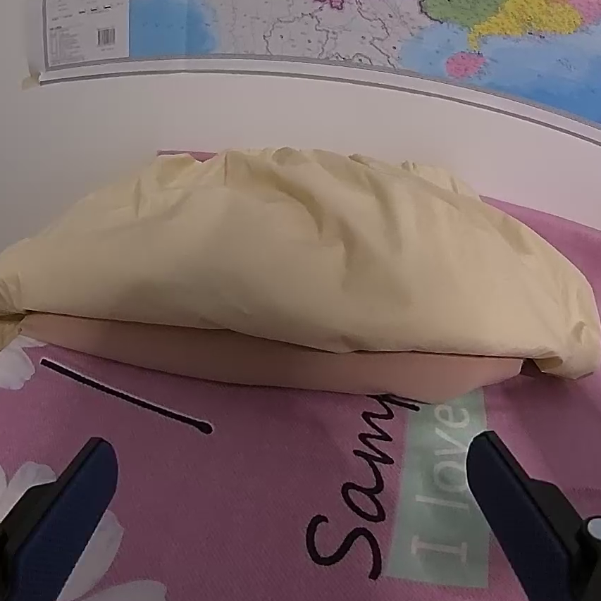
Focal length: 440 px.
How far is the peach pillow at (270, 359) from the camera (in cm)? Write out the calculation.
Physical size ≈ 2.7 cm
Endpoints: (268, 387), (272, 341)
Size in the image = √((272 - 268)² + (387 - 341)²) = 46 px
Distance = focal length · physical size / size in the image = 440 · 2.7 / 46 = 25.8 cm
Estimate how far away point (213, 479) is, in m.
0.20
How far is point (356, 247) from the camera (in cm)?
23.7
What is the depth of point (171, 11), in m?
0.38
